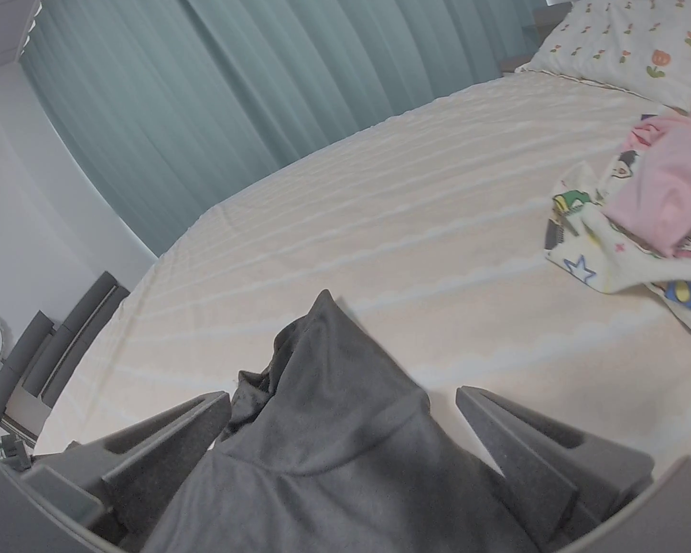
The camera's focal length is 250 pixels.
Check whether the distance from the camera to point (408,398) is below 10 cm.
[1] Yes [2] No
[2]

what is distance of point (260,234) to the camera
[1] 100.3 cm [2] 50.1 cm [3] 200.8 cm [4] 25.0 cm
[2]

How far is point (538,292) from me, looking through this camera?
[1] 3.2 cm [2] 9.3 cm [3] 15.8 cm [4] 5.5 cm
[3]

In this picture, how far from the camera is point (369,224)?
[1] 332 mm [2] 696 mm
[1]

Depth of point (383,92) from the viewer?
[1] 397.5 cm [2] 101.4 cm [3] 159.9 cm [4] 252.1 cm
[2]

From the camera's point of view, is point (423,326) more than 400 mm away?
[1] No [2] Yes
[1]

